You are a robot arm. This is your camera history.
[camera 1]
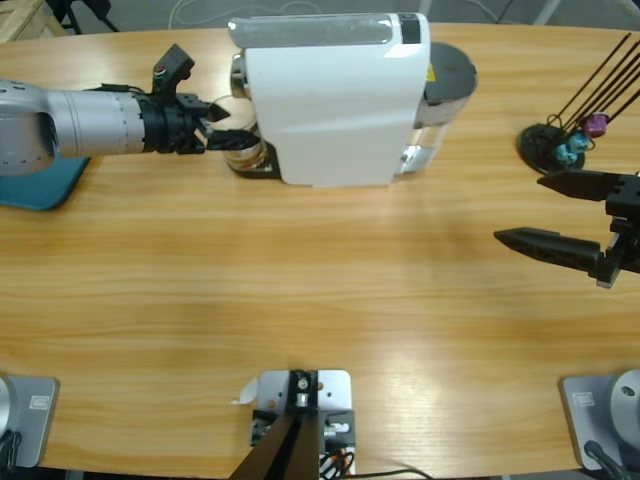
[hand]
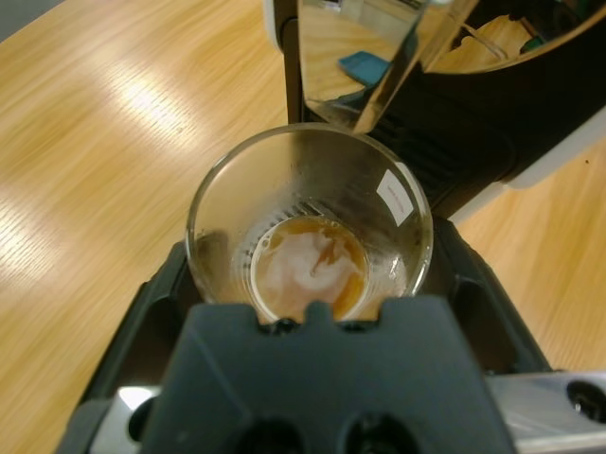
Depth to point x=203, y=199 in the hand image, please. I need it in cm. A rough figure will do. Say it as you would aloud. nine centimetres
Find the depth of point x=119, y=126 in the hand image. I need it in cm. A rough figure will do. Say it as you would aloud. twenty-two centimetres
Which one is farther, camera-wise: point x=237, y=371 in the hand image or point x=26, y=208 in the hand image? point x=26, y=208 in the hand image
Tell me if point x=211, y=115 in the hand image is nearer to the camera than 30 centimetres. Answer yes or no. yes
